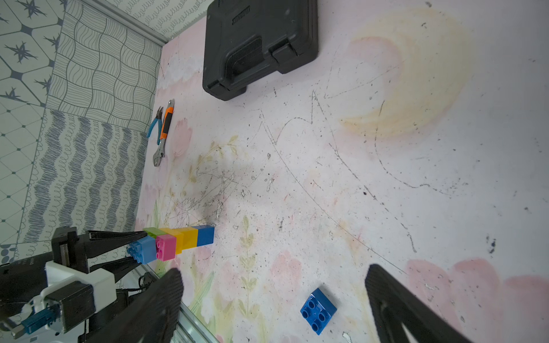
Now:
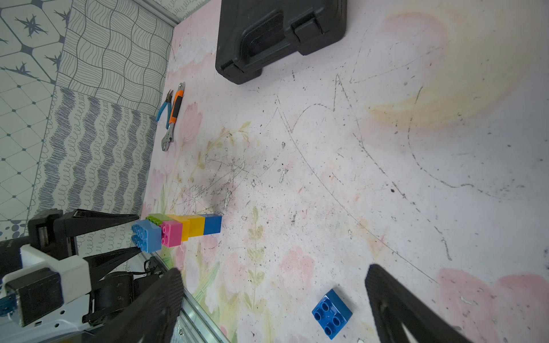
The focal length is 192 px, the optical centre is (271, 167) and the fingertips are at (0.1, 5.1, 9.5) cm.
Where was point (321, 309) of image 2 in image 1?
[308, 307]
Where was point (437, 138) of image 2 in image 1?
[398, 145]
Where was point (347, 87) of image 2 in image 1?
[322, 101]
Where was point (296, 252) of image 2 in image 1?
[284, 256]
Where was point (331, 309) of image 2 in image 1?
[317, 307]
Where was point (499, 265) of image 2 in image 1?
[454, 253]
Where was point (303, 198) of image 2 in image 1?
[288, 205]
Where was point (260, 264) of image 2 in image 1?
[252, 270]
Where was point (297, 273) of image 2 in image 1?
[286, 276]
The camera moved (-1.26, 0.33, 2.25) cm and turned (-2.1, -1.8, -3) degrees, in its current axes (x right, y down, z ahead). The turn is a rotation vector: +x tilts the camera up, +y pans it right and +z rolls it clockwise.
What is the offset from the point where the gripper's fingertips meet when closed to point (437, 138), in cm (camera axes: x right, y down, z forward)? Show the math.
Same point in image 1: (398, 145)
Lens distortion: small
Corrected for the turn = (398, 145) rotated by (2.1, 1.8, 3) degrees = (409, 144)
Disparity in x = 409 - 437 = -28 px
Pixels from centre = 409 - 271 = 138 px
Depth = (focal length × move right - pixels from centre × move ahead) / disparity = (192 × (-1.26) - 138 × 2.25) / (-28) = (-241.92 - 310.5) / (-28) = -552.42 / (-28) = 19.7 cm
Right of the camera ≈ 17.0 cm
Down from the camera ≈ -2.8 cm
Offset = (right, down, depth) - fingertips = (17.0, -2.8, 19.7) - (0.1, 5.1, 9.5) = (16.9, -7.9, 10.2) cm
If I closed now, would that point be between the fingertips? no
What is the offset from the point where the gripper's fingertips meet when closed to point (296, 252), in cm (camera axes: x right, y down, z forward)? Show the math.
Same point in image 1: (284, 256)
Lens distortion: small, but non-square pixels can throw off triangulation
Depth ≈ 28.0 cm
Right of the camera ≈ 3.6 cm
Down from the camera ≈ 11.5 cm
Offset = (right, down, depth) - fingertips = (3.6, 11.5, 28.0) - (0.1, 5.1, 9.5) = (3.5, 6.4, 18.5) cm
If I closed now, would that point be between the fingertips? no
